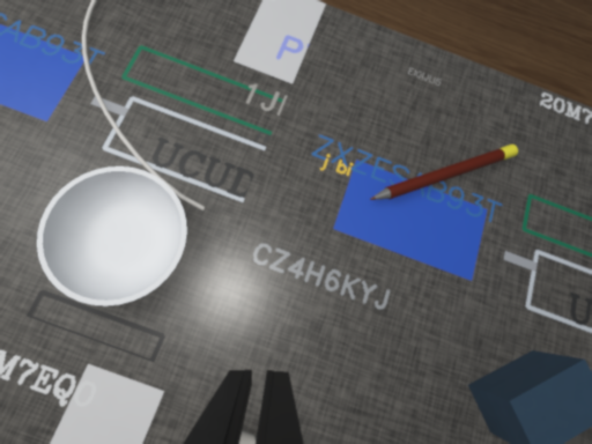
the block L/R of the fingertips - Right
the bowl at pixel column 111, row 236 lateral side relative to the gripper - Left
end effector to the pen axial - 17.0 centimeters
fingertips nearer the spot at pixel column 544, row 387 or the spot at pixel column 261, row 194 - The spot at pixel column 261, row 194
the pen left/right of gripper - Right
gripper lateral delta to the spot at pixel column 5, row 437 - Left by 16.0 centimeters
